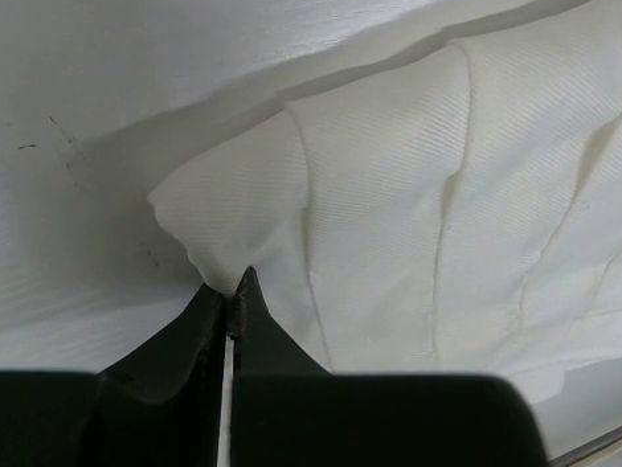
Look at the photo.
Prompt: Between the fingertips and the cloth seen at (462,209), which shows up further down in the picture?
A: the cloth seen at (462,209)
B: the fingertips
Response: B: the fingertips

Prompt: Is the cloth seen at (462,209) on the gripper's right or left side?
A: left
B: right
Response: B: right

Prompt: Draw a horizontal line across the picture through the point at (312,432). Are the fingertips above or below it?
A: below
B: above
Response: B: above

